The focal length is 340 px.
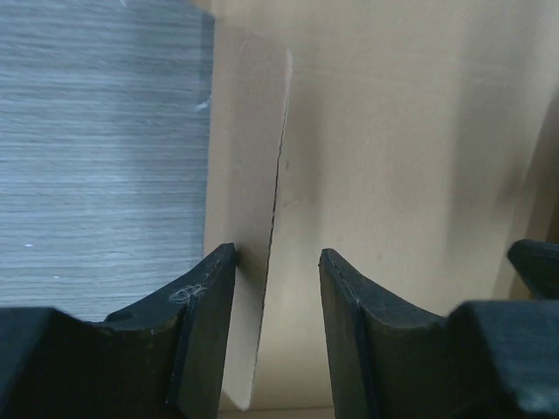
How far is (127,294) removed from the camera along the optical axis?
198mm

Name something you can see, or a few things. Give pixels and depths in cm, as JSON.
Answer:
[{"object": "paper box", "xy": [393, 175], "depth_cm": 19.6}]

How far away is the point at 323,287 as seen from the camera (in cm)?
13.3

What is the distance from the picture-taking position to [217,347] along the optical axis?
0.360 feet

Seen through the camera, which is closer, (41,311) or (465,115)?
(41,311)

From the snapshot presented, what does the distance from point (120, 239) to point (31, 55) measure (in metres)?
0.10

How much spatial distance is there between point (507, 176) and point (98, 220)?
23.9 centimetres

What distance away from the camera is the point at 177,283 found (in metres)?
0.10

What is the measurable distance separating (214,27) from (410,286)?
0.626 feet

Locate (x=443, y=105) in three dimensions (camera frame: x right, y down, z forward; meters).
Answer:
(0.089, -0.058, 0.187)

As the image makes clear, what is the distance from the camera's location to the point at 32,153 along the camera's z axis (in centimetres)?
16.5

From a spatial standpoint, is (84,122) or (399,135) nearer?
(84,122)

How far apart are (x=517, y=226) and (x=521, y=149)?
0.05 m

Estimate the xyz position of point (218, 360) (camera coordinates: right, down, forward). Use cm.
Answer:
(-2.0, 4.9, 11.2)

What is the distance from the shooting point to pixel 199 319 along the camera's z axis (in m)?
0.09

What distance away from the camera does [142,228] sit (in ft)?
0.61

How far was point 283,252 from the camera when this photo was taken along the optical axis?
20.4cm

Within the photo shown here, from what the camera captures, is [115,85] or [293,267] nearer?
[115,85]
